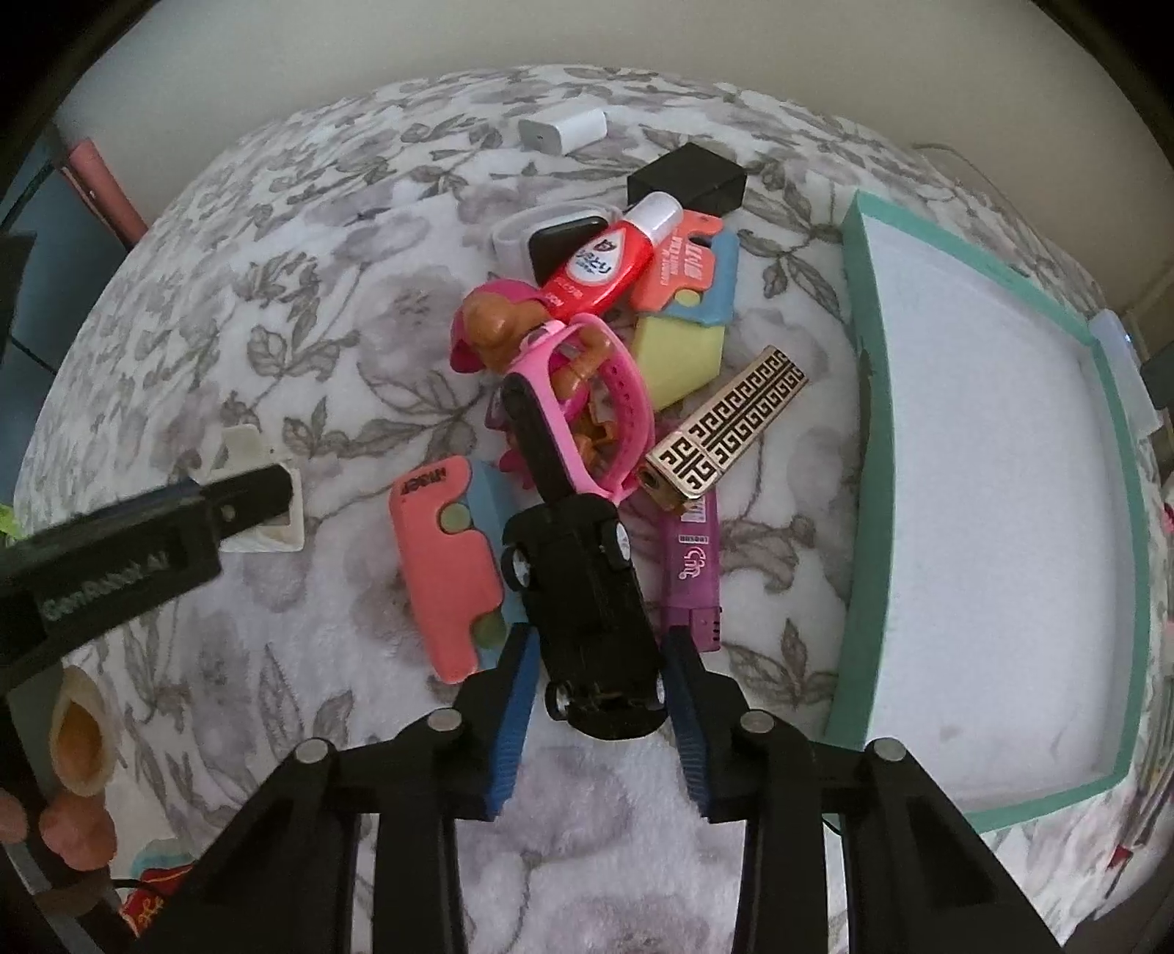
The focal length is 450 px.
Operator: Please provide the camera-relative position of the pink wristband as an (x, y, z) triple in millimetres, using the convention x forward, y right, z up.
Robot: (149, -5, 36)
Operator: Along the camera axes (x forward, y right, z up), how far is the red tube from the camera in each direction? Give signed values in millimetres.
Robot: (154, 6, 101)
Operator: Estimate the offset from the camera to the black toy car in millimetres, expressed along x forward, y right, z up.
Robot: (117, -2, -24)
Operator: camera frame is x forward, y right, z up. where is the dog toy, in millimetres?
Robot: (132, -28, 61)
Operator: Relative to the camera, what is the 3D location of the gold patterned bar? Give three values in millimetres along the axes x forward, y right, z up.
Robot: (136, 40, 26)
